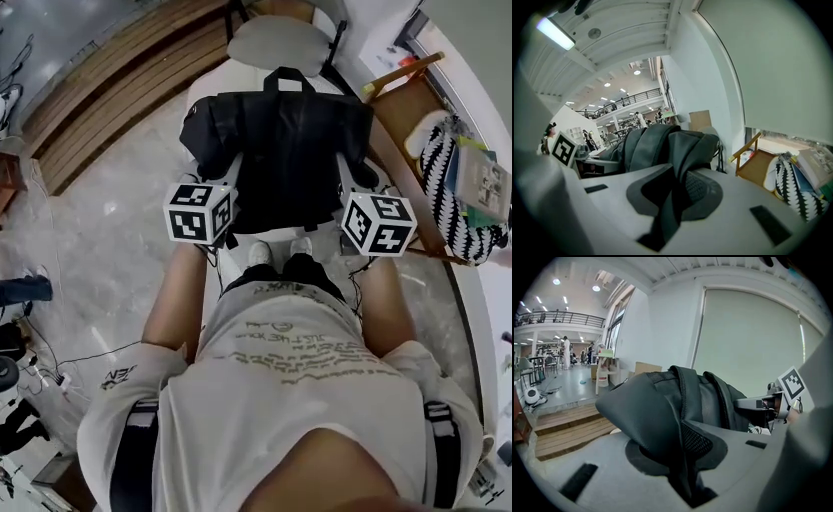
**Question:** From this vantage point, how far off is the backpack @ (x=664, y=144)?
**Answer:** ~13 centimeters

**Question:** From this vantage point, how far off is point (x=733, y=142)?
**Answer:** ~69 centimeters

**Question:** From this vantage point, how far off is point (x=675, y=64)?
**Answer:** ~143 centimeters

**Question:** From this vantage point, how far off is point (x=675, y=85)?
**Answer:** ~195 centimeters

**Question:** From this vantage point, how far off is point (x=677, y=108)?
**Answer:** ~251 centimeters

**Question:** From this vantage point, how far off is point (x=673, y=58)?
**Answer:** ~139 centimeters

